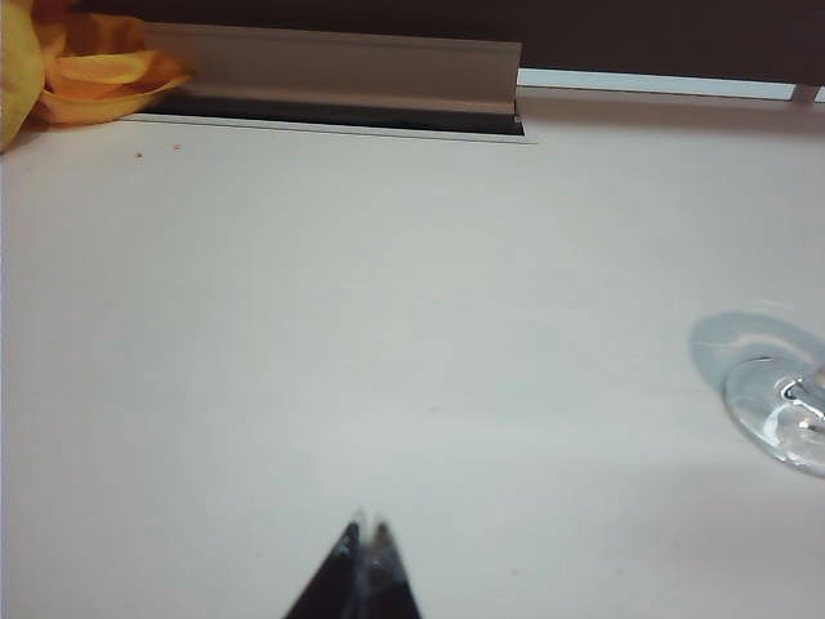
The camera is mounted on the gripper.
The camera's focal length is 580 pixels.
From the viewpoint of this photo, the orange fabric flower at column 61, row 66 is 19.1 in away.
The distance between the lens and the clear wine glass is 10.7 in.
